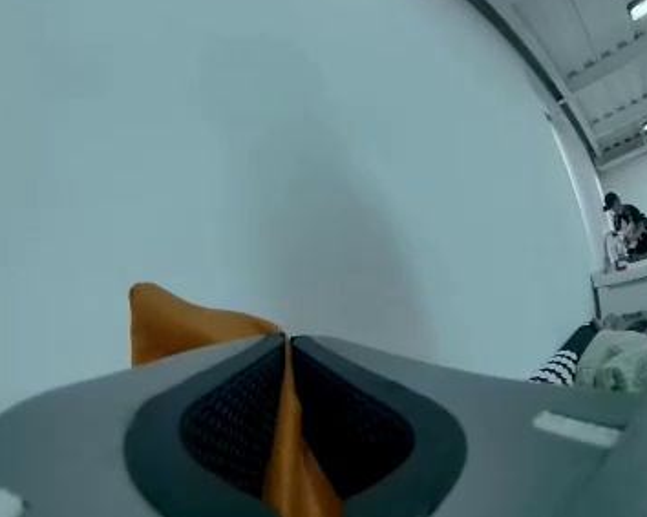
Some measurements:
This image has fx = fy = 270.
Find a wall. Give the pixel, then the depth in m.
163,106, 0.223 metres
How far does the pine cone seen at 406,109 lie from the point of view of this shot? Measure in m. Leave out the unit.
not in frame
